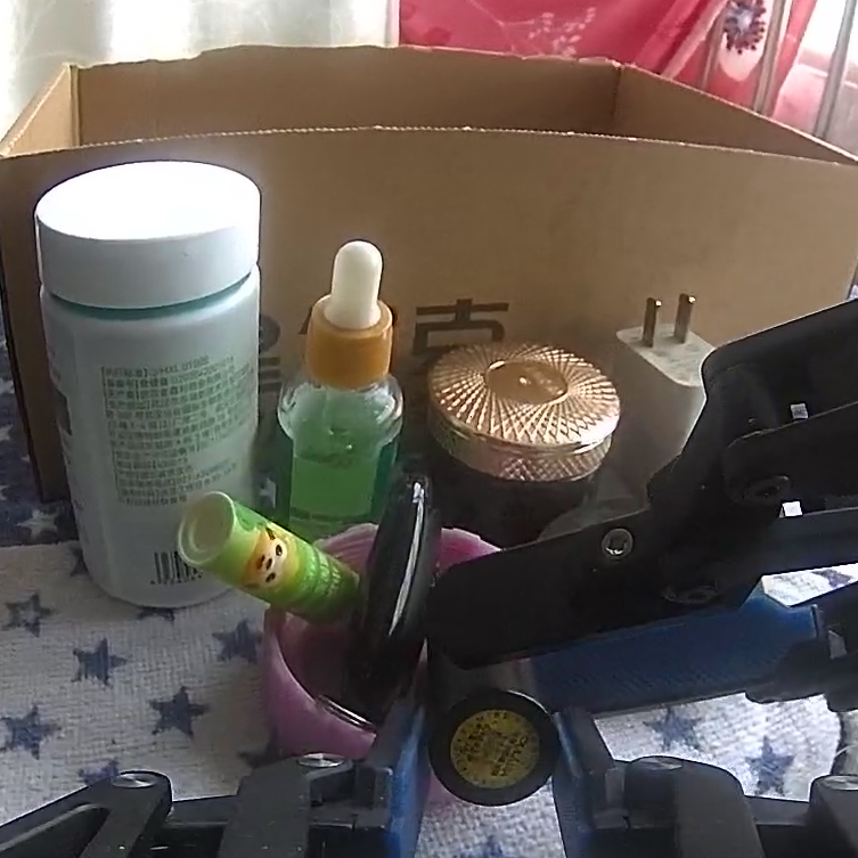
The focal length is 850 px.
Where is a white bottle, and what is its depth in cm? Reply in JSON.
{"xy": [145, 248], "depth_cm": 14.1}
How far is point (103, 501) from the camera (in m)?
0.172
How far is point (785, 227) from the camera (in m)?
0.275
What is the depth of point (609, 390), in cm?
26.5
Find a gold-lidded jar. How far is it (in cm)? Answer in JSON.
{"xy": [519, 418], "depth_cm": 25.0}
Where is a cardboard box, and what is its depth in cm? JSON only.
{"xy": [531, 197], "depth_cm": 25.6}
